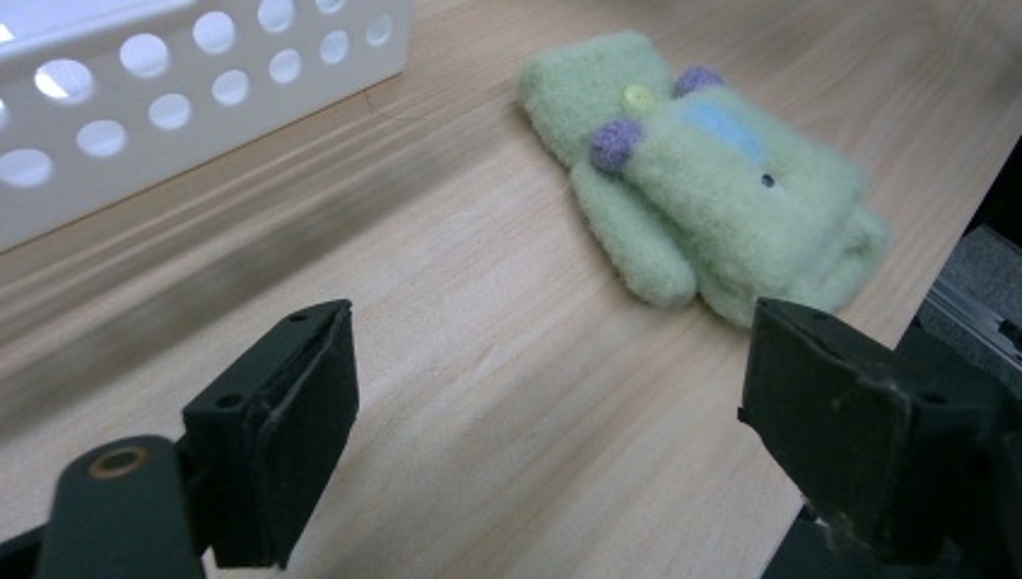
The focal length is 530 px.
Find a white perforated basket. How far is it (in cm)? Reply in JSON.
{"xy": [148, 83], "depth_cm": 10.9}
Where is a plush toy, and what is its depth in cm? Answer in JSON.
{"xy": [729, 218], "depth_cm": 13.3}
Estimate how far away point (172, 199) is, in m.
0.132
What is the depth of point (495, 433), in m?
0.121
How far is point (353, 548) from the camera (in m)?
0.104
